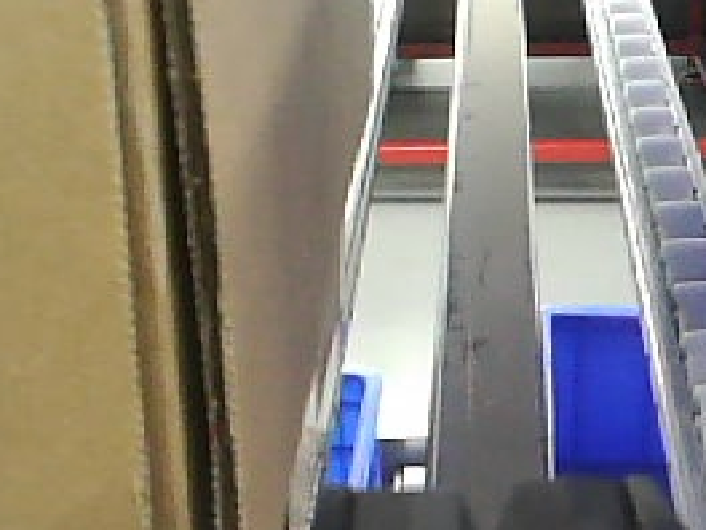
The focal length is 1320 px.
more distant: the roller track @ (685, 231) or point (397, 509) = the roller track @ (685, 231)
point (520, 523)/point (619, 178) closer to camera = point (520, 523)
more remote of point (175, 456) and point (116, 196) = point (175, 456)
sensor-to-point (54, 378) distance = 18.3 centimetres
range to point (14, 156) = 16.8 centimetres
